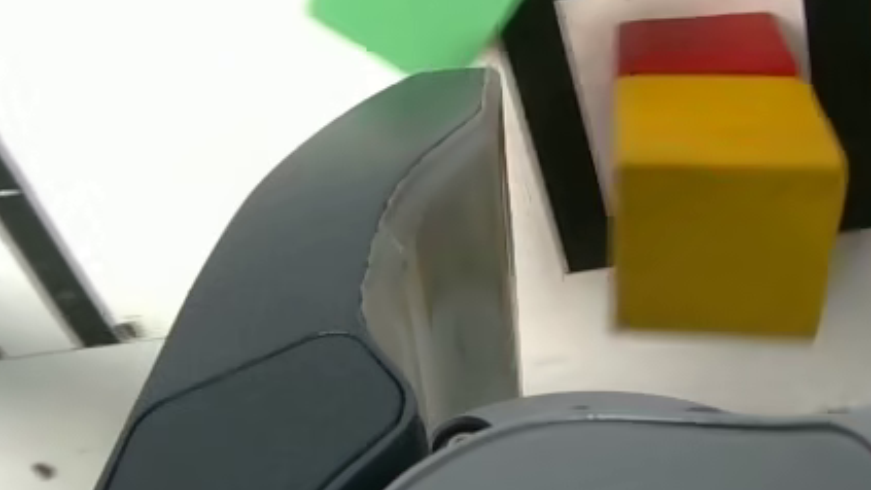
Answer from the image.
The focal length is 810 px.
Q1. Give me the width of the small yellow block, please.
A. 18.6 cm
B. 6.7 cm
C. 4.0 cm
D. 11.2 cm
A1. C

